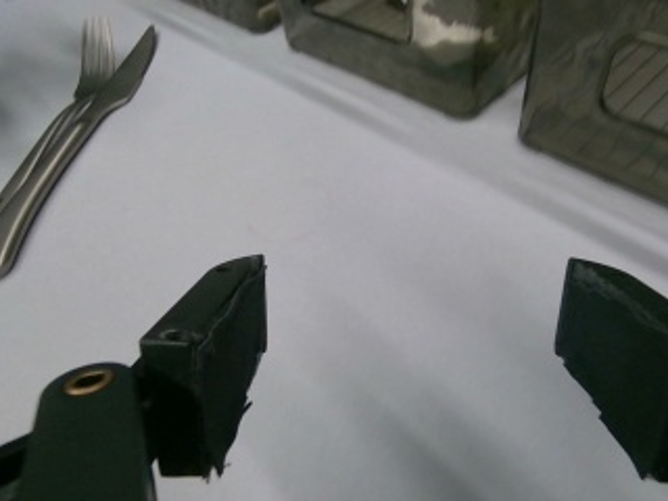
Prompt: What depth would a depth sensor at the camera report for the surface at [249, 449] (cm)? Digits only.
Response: 14.4

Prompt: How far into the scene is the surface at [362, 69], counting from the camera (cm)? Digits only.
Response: 25.9

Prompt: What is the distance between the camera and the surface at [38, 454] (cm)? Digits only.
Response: 5.3

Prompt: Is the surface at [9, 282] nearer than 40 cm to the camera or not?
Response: Yes

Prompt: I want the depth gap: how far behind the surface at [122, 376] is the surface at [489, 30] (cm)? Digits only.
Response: 13.2

